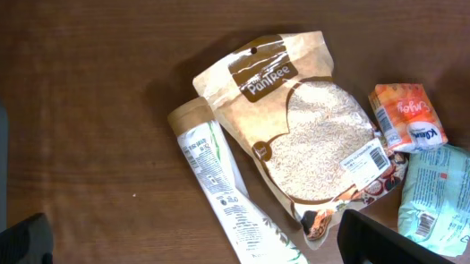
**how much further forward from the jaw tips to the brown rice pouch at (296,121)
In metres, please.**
0.229 metres

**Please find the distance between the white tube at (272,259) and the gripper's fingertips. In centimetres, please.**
24.5 centimetres

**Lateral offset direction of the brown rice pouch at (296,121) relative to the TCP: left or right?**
Right

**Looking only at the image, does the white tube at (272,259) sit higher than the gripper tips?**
No

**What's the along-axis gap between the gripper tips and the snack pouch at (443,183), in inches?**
7.0 inches

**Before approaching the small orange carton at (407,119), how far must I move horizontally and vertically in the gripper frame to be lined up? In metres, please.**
0.228 metres to the right; 0.058 metres down

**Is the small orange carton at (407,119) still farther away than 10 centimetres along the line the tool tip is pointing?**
Yes

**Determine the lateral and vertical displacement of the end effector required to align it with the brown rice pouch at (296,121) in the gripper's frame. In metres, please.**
0.115 metres to the right; 0.069 metres down

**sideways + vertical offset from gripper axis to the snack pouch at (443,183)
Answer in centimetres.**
26.3 centimetres to the right; 11.7 centimetres down

